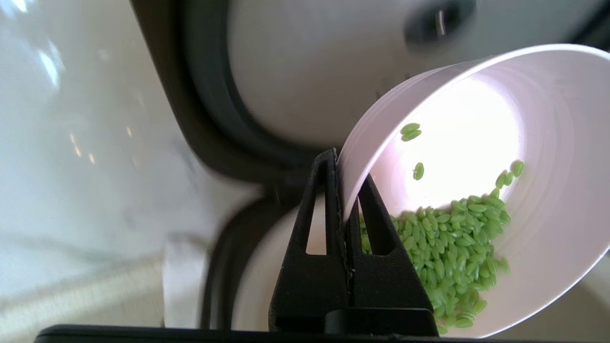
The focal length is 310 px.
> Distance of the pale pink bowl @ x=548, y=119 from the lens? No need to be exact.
143mm.
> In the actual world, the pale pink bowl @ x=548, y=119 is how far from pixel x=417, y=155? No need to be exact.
60mm.
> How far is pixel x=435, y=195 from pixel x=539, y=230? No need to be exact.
53mm.
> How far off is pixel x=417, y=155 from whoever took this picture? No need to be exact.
158mm.
